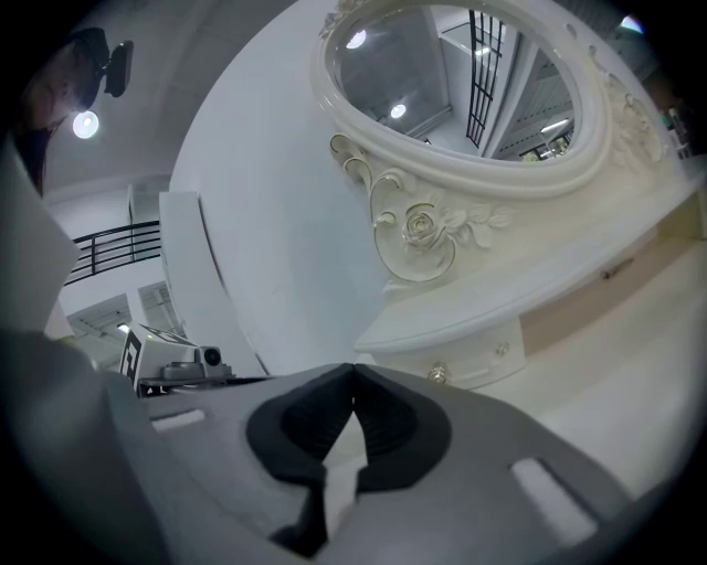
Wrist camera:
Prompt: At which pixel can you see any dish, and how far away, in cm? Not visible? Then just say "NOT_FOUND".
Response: NOT_FOUND

Prompt: From the camera's viewpoint, is the drawer at (x=470, y=361) closer in than the point at (x=439, y=160)? (Y/N)
Not visible? Then just say "NOT_FOUND".
Response: Y

